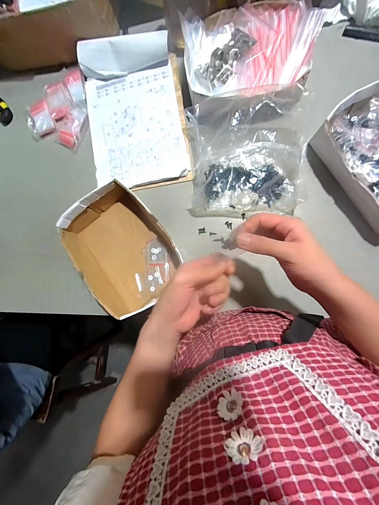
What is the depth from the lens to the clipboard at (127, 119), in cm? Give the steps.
Edges: (122, 35), (146, 185)
Physical size across the view ≈ 34.8 cm
Size in pixels = sqrt((146 - 122)^2 + (185 - 35)^2) = 152 px
Focal length ≈ 220 px
Distance = focal length * physical size / size in pixels = 220 * 34.8 / 152 = 50.4 cm
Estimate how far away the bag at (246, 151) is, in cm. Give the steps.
Edges: (244, 91), (244, 218)
Physical size across the view ≈ 24.6 cm
Size in pixels = 218 - 91 = 127 px
Distance = focal length * physical size / size in pixels = 220 * 24.6 / 127 = 42.6 cm
